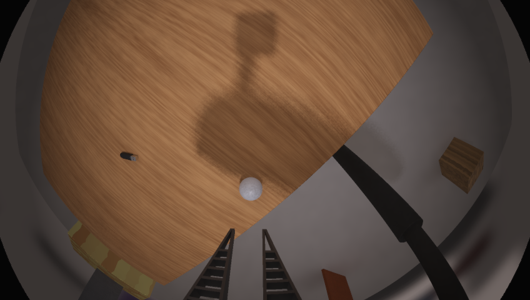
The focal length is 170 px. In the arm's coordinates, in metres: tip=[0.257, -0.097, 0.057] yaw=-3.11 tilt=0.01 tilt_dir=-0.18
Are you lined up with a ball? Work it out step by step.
Ball: pixel (250, 189)
Spot straight below the gripper: (255, 161)
Gap right in the picture ~ -0.005 m
Gap up in the picture ~ -0.028 m
Picture right, in the arm's axes = (cos(yaw), sin(yaw)) = (cos(-3.11), sin(-3.11)) = (-1.000, -0.032)
Picture up, in the arm's axes = (-sin(yaw), cos(yaw)) = (0.032, -1.000)
Move = gap right * picture right + gap up * picture up = -0.005 * (-1.000, -0.032) + (-0.028) * (0.032, -1.000) = (0.004, 0.028) m
Target = tip + move = (0.257, -0.097) + (0.004, 0.028) = (0.261, -0.069) m
Distance to move = sqrt(0.004**2 + 0.028**2) = 0.028 m
Lined up (within 0.02 m)? 0.028 >= 0.02, so no
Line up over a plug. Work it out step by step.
Plug: pixel (129, 156)
Spot straight below the gripper: (255, 161)
Gap right in the picture ~ -0.219 m
Gap up in the picture ~ 0.008 m
Picture right, in the arm's axes = (cos(yaw), sin(yaw)) = (cos(-3.11), sin(-3.11)) = (-1.000, -0.032)
Picture up, in the arm's axes = (-sin(yaw), cos(yaw)) = (0.032, -1.000)
Move = gap right * picture right + gap up * picture up = -0.219 * (-1.000, -0.032) + 0.008 * (0.032, -1.000) = (0.219, -0.001) m
Target = tip + move = (0.257, -0.097) + (0.219, -0.001) = (0.476, -0.098) m
Distance to move = sqrt(0.219**2 + (-0.001)**2) = 0.219 m
Lined up before the move (within 0.02 m)? 0.219 >= 0.02, so no
